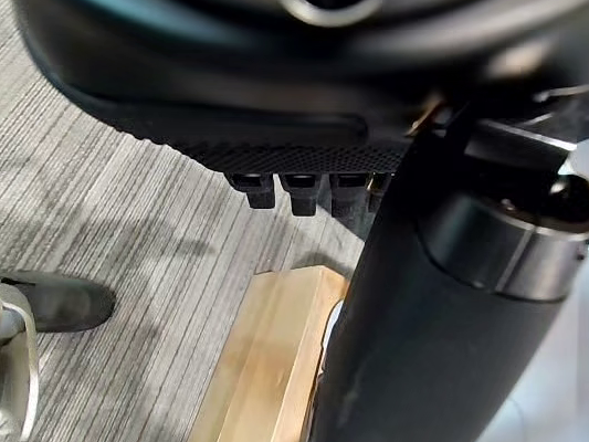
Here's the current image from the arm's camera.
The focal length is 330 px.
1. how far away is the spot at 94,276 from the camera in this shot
It's 48.7 cm away.
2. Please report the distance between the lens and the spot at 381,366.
Depth: 6.5 cm.
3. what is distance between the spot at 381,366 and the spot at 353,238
Just about 69.8 cm.
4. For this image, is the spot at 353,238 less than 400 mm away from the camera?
no
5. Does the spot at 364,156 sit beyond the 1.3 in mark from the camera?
yes
